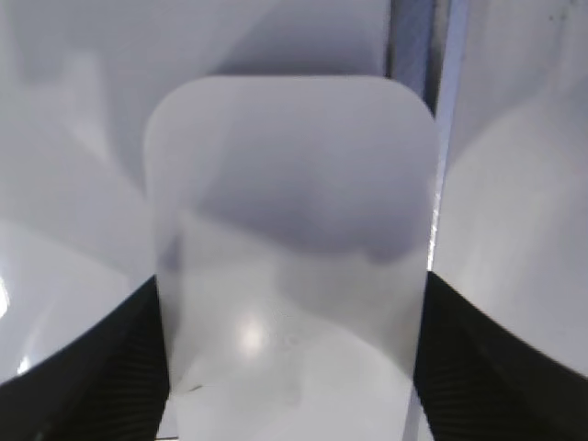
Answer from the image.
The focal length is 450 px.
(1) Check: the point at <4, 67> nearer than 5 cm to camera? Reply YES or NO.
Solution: NO
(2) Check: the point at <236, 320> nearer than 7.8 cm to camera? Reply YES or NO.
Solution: NO
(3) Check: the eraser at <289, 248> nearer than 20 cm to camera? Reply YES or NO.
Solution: YES
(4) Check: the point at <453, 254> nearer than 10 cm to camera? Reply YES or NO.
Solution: NO
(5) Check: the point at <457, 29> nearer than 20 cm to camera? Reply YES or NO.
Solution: YES
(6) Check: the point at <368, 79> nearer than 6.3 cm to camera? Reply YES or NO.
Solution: NO
